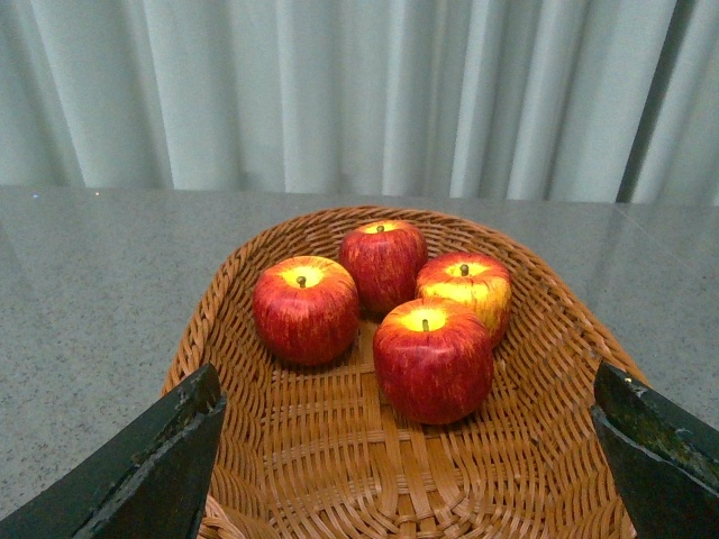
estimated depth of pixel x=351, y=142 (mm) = 652
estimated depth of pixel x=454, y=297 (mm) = 286
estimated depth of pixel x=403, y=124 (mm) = 603
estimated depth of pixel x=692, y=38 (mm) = 528
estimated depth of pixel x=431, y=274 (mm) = 308
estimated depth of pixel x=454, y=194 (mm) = 656
